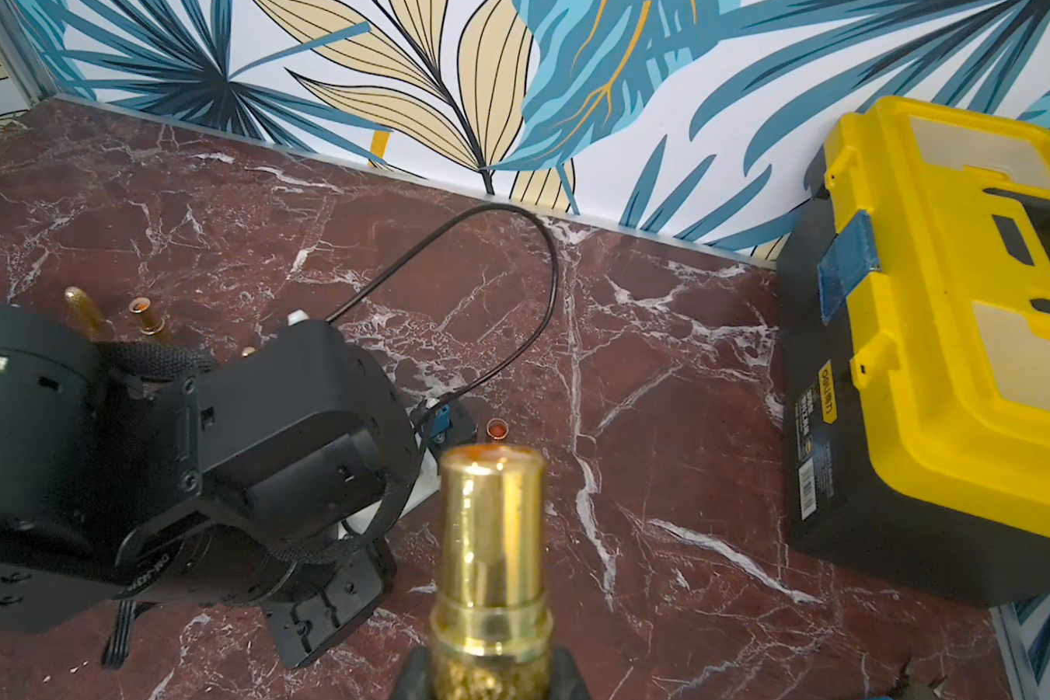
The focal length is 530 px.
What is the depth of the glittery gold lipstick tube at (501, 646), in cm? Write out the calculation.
Actual span ~ 1.7 cm
Edge pixels: (432, 646), (549, 646)
Apparent span = 549 - 432 = 117 px
Depth = focal length * actual span / apparent span = 530 * 1.7 / 117 = 7.7 cm
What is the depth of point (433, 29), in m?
0.55
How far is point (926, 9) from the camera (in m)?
0.43
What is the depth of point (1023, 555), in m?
0.32
